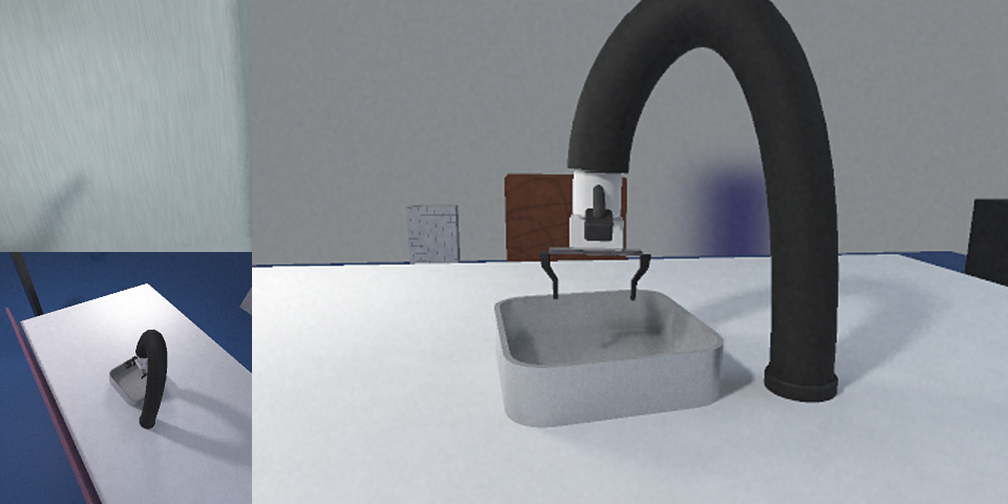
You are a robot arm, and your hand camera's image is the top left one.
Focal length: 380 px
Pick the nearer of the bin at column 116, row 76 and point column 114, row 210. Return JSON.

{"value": "bin at column 116, row 76"}

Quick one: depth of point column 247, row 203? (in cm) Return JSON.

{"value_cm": 25.1}

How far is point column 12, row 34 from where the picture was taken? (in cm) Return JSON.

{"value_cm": 19.0}

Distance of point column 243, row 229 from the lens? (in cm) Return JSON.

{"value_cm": 26.1}

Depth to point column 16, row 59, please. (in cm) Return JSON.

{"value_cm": 19.6}

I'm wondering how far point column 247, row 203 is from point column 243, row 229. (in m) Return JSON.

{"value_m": 0.022}

